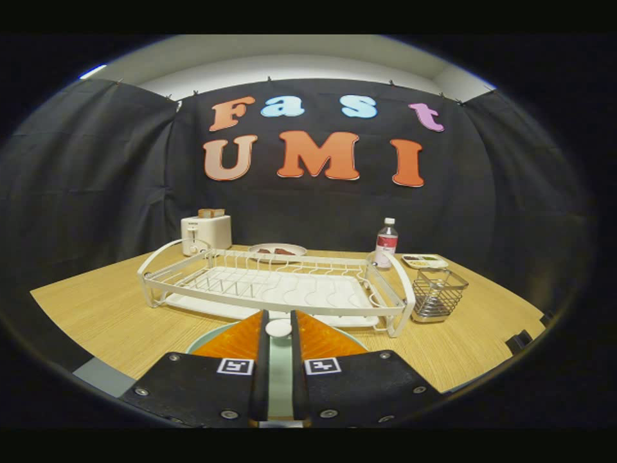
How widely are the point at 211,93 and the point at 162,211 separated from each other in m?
0.85

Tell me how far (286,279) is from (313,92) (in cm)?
97.7

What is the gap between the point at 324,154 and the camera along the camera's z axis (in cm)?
85.3

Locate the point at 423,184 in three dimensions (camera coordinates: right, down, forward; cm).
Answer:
(52.5, -24.2, 82.3)

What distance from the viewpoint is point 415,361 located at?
0.20m

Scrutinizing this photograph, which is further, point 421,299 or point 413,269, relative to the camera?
point 413,269

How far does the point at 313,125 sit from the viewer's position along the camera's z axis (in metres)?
0.84

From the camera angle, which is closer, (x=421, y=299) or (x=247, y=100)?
(x=421, y=299)

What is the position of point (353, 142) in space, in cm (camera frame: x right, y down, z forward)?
(21.2, -44.3, 83.4)

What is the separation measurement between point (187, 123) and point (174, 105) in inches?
9.55

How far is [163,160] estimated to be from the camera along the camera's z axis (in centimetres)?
88.2

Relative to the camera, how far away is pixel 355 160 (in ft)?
2.77

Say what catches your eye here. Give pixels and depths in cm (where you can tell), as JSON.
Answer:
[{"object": "wire basket", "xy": [439, 294]}, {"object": "empty dish rack", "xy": [274, 286], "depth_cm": 44.3}, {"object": "white spoon", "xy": [279, 328]}, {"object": "pale green plate", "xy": [207, 339]}, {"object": "tabletop", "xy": [114, 308], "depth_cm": 23.9}]

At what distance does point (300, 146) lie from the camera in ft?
2.82

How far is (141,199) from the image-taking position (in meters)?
0.82

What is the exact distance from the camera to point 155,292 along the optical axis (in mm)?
327

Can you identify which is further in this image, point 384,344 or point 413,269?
point 413,269

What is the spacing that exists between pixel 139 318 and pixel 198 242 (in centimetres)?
40.4
